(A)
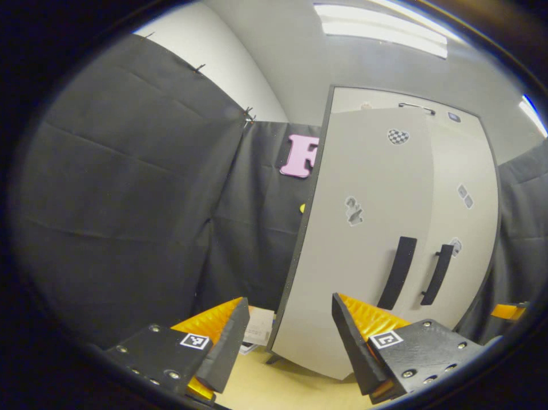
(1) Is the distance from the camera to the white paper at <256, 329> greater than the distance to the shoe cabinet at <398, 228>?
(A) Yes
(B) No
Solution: A
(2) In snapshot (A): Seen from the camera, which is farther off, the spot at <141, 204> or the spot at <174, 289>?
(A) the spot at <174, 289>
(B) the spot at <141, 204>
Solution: A
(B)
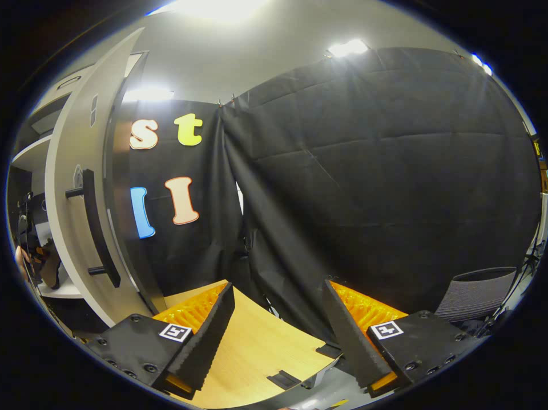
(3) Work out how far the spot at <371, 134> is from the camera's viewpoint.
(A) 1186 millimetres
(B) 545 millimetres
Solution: B
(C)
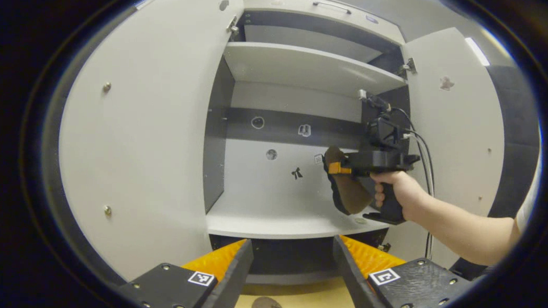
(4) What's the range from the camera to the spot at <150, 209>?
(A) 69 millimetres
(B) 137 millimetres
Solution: B
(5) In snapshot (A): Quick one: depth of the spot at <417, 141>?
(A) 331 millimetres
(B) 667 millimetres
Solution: A
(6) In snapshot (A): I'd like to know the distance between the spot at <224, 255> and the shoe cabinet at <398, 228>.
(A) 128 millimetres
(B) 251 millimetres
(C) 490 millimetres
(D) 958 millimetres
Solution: D
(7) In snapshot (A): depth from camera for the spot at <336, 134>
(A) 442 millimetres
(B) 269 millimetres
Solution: A
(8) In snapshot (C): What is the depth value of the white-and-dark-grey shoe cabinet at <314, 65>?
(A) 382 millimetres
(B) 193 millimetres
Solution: A
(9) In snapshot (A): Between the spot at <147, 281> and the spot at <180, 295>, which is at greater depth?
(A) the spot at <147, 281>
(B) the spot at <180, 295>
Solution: B
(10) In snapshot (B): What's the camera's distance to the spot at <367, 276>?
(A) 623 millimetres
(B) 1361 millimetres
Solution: A
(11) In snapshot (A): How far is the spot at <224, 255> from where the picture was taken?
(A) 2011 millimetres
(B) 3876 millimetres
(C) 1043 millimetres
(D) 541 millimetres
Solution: C
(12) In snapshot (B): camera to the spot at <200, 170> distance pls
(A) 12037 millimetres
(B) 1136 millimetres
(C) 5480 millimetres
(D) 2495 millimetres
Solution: B
